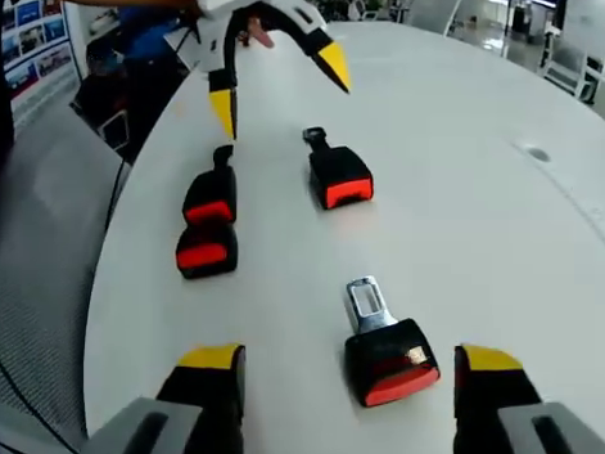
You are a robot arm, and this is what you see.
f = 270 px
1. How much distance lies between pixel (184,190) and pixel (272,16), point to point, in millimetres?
Straight line: 220 millimetres.
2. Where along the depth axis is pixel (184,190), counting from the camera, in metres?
Estimated at 0.310 metres.
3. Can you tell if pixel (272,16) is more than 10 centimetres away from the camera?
yes
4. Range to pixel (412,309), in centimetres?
About 17.6 centimetres from the camera.
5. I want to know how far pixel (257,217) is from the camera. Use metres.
Maybe 0.259 metres.
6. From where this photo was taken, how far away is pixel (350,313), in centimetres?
The camera is 18.3 centimetres from pixel (350,313).
